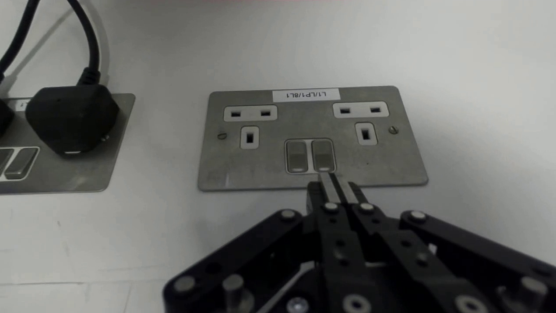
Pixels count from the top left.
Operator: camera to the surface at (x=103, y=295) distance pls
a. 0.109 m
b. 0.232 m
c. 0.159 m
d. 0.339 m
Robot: c.
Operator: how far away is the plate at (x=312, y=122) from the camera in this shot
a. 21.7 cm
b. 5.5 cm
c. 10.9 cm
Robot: a.
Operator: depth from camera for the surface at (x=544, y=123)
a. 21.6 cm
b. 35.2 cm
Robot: a.
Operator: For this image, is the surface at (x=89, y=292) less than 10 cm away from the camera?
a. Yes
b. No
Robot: b.
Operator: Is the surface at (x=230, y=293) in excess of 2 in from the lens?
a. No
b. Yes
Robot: b.
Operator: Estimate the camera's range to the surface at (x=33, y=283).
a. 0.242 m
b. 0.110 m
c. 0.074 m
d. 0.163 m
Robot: d.
